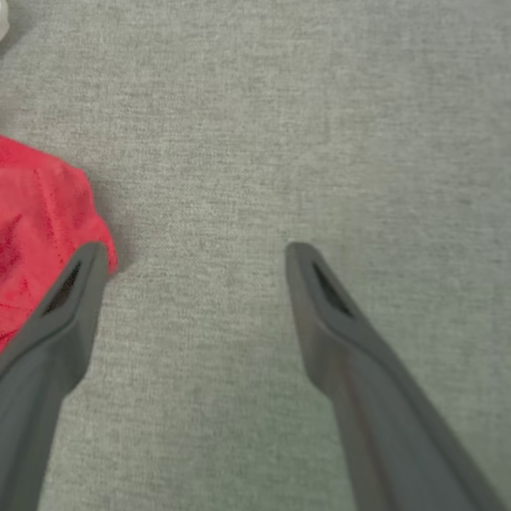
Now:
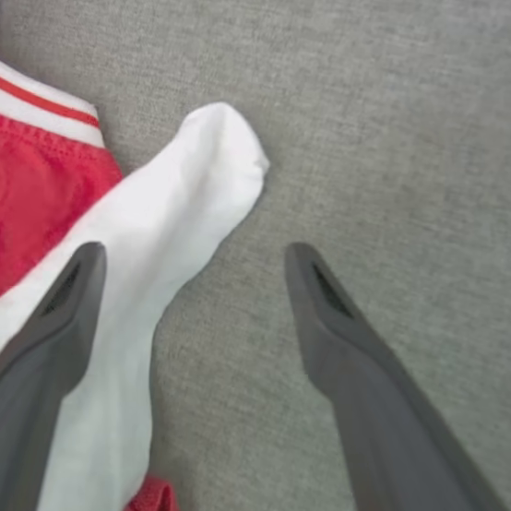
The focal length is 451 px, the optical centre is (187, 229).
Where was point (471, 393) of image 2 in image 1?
[178, 109]
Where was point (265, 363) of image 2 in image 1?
[34, 137]
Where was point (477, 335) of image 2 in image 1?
[173, 73]
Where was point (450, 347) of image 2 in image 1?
[158, 86]
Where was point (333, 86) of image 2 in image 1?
out of view
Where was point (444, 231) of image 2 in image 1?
[139, 23]
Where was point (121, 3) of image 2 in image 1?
out of view
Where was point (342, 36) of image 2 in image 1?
out of view
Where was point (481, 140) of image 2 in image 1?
out of view
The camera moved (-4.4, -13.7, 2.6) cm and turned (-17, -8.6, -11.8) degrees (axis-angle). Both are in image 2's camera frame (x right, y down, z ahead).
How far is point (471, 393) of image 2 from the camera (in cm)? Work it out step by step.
Match in image 1: (178, 109)
Lens distortion: too large to triangulate
Estimated depth ≈ 12.3 cm
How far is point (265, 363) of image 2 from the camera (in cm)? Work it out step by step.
Match in image 1: (34, 137)
Lens distortion: small
Corrected for the turn = (34, 137) rotated by (17, 8.6, 11.8) degrees = (131, -35)
Shift in y = -35 − 363 = -398 px
Pixels from centre = -35 − 229 = -264 px
Depth = (focal length × move down − pixels from centre × move ahead) / shift = (451 × (-13.7) − (-264) × 2.6) / (-398) = (-6178.7 − (-686.4)) / (-398) = -5492.3 / (-398) = 13.8 cm
